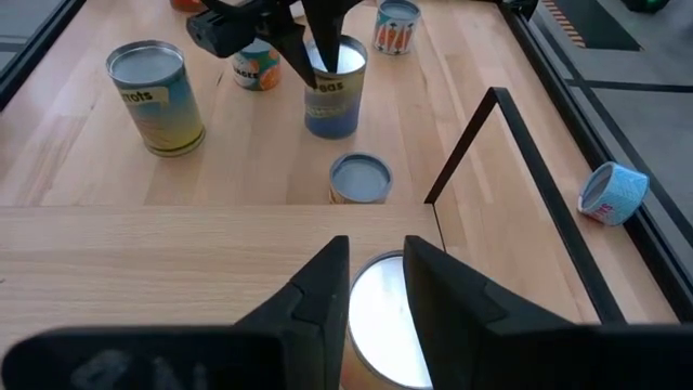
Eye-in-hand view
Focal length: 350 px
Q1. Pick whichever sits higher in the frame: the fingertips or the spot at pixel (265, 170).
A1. the spot at pixel (265, 170)

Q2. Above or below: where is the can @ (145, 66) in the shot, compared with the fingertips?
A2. above

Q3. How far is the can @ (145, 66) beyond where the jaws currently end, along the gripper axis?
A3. approximately 25.3 cm

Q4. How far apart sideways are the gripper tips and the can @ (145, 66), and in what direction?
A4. left by 19.9 cm

